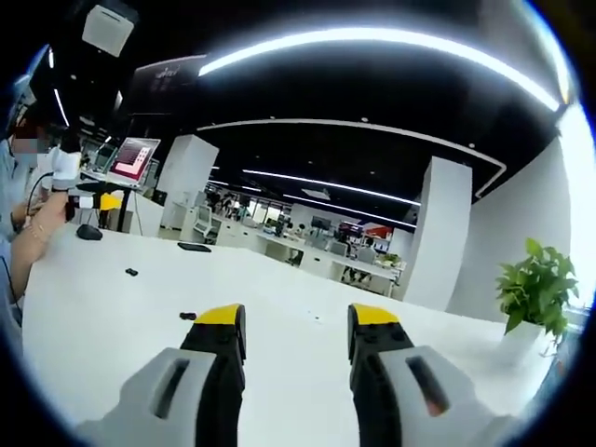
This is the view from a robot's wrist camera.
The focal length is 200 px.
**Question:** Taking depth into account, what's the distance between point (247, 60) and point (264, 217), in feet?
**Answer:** 10.1 ft

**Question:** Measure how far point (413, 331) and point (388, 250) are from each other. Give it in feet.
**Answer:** 12.8 ft

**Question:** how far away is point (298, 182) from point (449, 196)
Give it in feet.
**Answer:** 9.9 ft

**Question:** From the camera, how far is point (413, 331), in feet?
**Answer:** 1.5 ft

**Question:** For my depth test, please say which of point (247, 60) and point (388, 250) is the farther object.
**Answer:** Point (388, 250)

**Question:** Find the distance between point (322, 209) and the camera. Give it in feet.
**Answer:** 14.4 ft

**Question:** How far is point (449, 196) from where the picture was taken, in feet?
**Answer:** 6.5 ft

